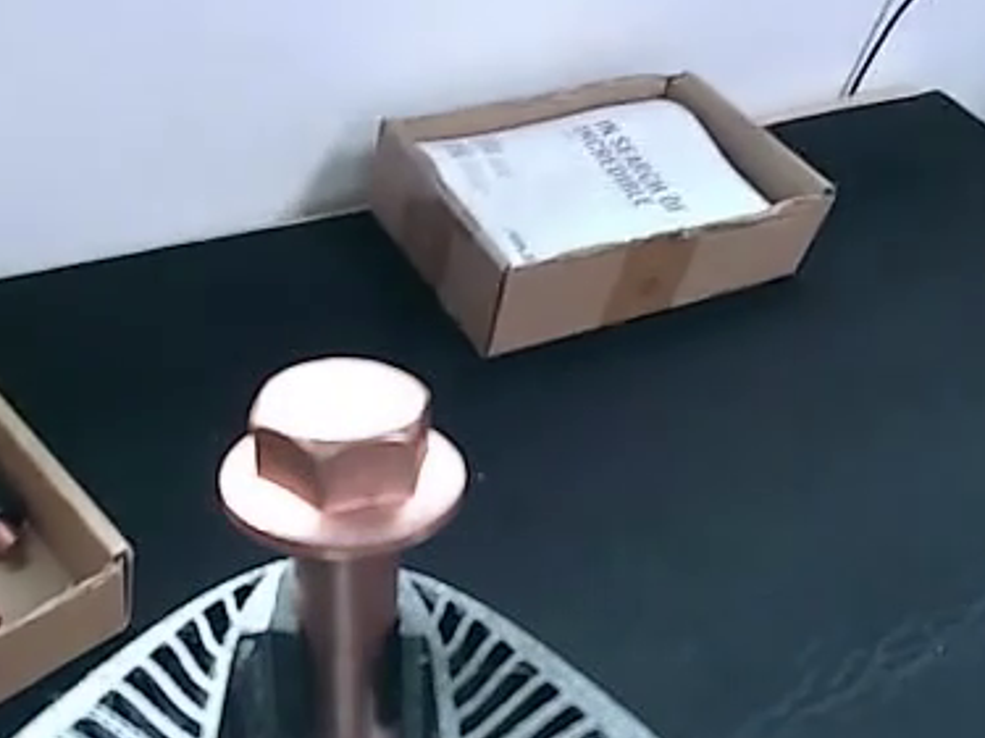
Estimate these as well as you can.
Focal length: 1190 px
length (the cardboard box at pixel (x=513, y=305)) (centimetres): 19.7
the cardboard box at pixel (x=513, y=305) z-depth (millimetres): 488
